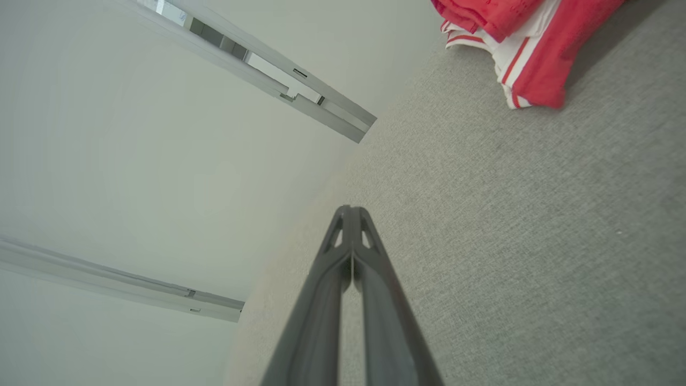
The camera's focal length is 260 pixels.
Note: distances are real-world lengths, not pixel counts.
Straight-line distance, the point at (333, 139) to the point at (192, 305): 97 cm.
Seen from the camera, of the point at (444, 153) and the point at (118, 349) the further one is the point at (118, 349).
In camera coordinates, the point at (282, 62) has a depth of 64 cm.
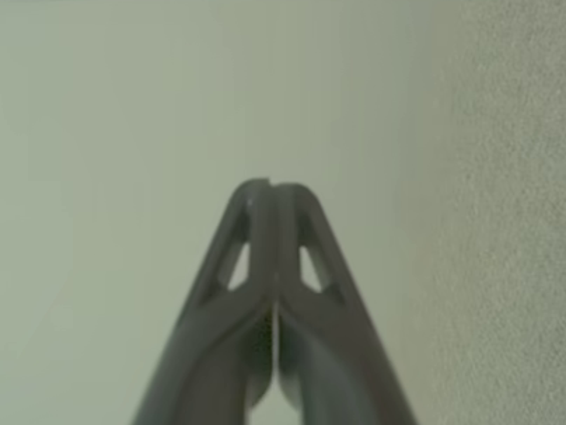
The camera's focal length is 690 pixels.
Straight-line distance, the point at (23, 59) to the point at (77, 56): 6 cm.
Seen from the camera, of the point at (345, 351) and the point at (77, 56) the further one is the point at (77, 56).
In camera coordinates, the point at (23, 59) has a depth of 75 cm.
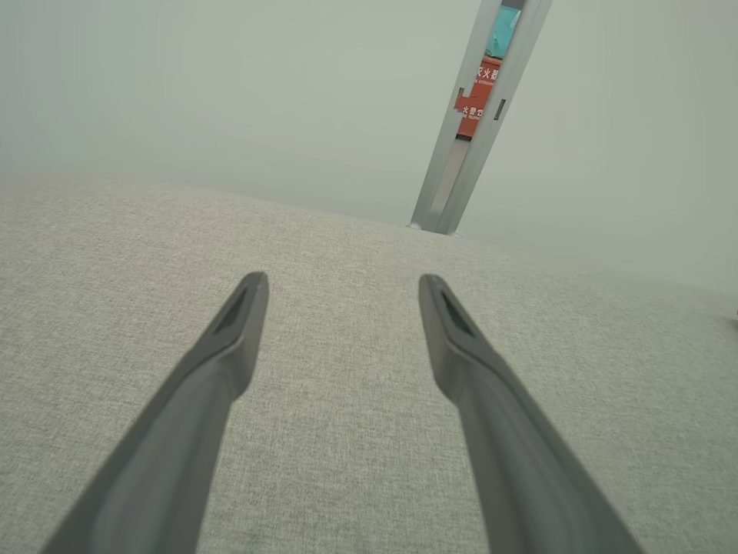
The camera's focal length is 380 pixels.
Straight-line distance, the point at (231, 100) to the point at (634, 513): 71 cm.
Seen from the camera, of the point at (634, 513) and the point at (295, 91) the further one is the point at (295, 91).
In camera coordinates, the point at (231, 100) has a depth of 62 cm.
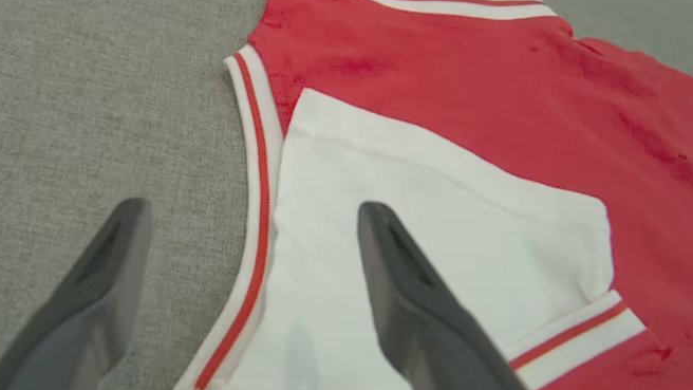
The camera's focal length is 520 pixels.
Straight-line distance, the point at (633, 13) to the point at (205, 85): 33 cm.
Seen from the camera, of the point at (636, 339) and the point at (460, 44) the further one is the point at (460, 44).
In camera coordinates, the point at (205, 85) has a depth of 20 cm.
